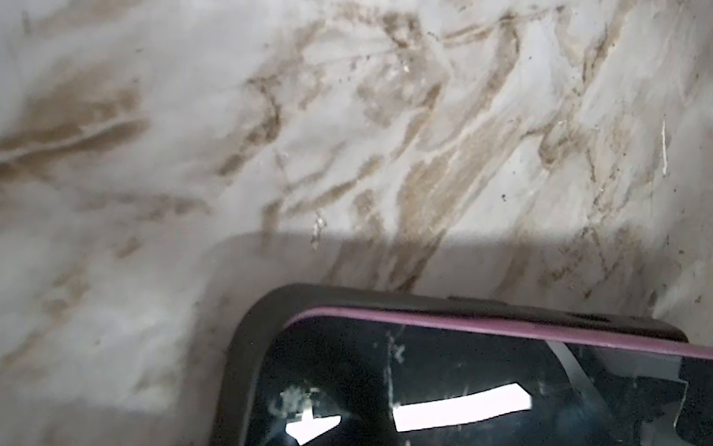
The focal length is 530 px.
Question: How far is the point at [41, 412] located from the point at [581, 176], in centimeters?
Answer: Around 14.9 cm.

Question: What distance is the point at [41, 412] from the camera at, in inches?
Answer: Around 3.2 in.

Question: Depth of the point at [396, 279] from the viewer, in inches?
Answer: Around 4.9 in.

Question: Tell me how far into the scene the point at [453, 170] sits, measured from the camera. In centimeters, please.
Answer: Around 13.1 cm.

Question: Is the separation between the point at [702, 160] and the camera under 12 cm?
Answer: No.

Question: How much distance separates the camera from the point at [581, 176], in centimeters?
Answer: Around 16.5 cm.

